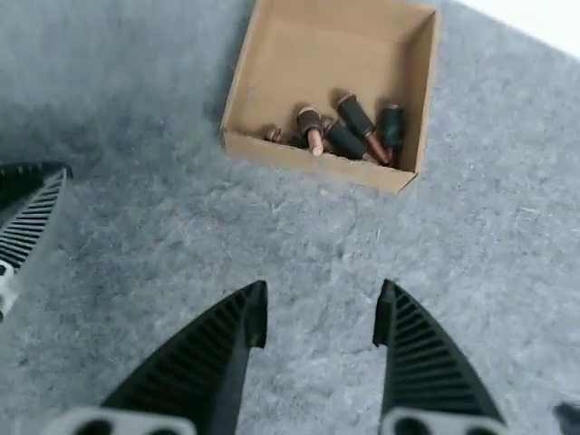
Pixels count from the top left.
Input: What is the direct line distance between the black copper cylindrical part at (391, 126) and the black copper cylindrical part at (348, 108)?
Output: 0.040 meters
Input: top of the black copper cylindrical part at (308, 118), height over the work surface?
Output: 0.034 meters
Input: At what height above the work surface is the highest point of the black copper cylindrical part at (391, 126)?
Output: 0.020 meters
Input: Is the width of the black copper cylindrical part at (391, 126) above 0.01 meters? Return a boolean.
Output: true
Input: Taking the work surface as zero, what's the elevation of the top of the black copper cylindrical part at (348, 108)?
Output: 0.019 meters
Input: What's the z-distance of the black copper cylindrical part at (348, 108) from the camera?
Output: 0.348 meters
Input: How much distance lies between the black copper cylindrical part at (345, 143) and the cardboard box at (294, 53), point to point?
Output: 0.110 meters
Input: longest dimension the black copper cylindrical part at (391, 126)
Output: 0.039 meters
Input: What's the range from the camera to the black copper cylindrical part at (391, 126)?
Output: 0.349 meters
